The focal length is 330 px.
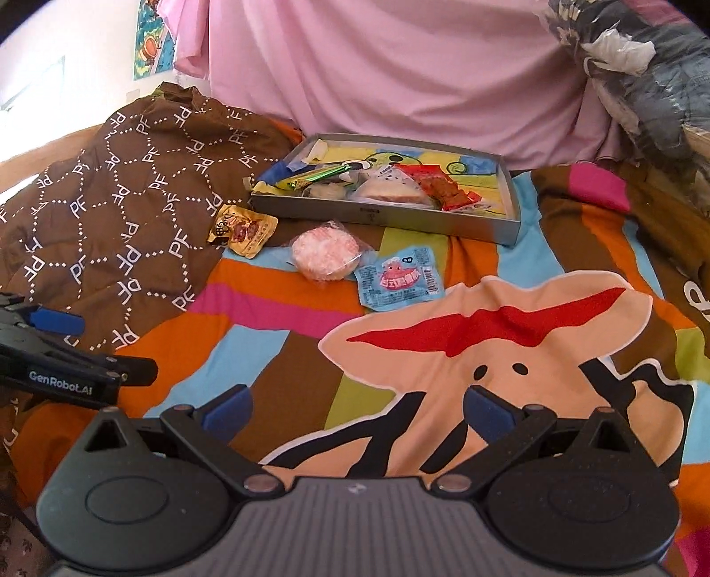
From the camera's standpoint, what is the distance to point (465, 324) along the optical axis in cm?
31.2

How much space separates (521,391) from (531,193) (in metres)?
0.327

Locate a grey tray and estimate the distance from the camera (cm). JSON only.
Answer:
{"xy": [381, 218], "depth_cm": 39.0}

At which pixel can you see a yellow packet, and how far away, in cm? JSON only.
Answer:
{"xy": [242, 230], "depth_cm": 39.3}

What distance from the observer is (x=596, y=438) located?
0.065 meters

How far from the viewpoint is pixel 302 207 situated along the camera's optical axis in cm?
41.0

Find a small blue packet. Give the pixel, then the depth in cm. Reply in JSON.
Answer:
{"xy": [399, 279], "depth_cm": 34.9}

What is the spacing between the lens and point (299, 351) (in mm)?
298

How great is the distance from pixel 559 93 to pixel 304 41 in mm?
511

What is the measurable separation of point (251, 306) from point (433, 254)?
205 millimetres

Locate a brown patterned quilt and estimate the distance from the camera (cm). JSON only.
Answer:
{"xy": [124, 213], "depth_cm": 36.3}

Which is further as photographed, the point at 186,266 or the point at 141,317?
the point at 186,266

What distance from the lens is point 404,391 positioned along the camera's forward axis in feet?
0.841

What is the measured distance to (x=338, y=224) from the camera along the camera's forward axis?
387 mm

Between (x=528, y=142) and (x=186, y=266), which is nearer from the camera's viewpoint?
(x=186, y=266)

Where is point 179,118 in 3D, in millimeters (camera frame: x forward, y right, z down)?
(403, -282, -300)

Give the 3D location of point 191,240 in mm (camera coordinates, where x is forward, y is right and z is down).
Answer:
(375, -209, -86)

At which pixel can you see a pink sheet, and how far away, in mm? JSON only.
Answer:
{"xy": [399, 75], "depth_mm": 496}

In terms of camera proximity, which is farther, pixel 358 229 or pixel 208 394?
pixel 358 229

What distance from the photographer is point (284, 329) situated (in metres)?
0.321

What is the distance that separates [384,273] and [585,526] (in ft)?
1.069

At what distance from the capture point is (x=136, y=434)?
64 mm
